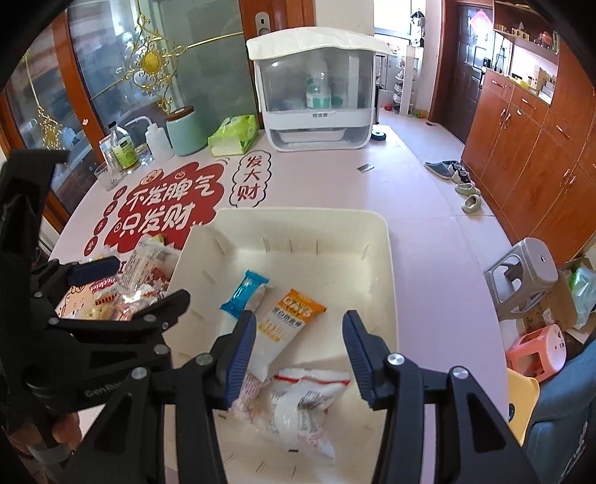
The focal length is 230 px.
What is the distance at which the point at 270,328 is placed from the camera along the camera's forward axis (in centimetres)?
25.2

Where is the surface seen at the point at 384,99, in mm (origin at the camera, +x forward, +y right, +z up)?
(2349, 1137, 2081)

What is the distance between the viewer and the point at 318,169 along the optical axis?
467mm

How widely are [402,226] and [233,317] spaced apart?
0.306 meters

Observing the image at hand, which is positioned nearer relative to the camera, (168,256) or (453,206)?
(168,256)

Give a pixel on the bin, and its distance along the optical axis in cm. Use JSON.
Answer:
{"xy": [387, 261], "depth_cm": 23.3}

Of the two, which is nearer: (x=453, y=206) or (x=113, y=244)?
(x=113, y=244)

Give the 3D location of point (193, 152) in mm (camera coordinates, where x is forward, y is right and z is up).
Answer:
(574, -311, 310)

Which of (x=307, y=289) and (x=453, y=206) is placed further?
(x=453, y=206)

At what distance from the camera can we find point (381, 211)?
0.386m

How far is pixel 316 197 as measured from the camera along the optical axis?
416mm

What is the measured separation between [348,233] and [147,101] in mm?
760

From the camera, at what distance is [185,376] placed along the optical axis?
6.4 centimetres

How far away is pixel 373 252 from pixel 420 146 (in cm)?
220.8

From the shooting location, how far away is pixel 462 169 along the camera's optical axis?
149.9 centimetres

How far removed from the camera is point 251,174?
0.475 m

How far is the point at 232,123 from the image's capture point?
1.641 ft

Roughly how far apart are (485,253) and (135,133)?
1.920 m
